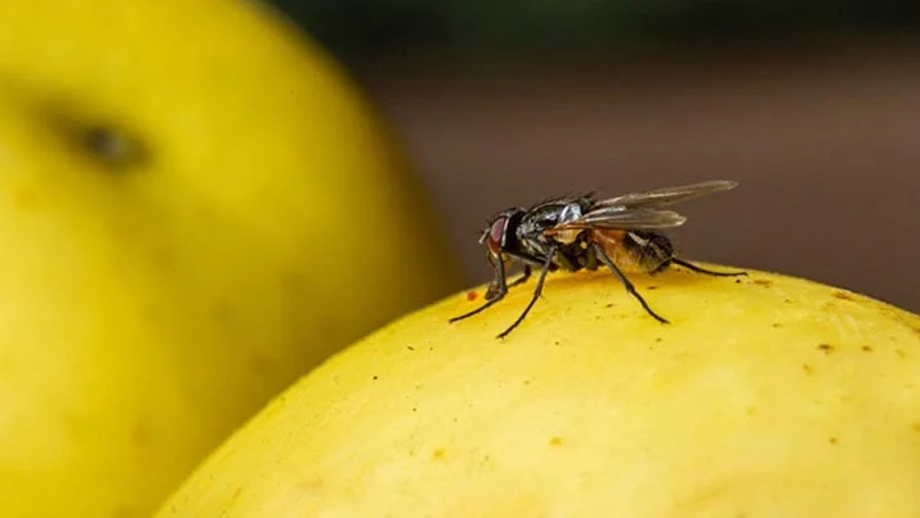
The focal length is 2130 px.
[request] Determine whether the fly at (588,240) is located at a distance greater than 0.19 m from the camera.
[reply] No.
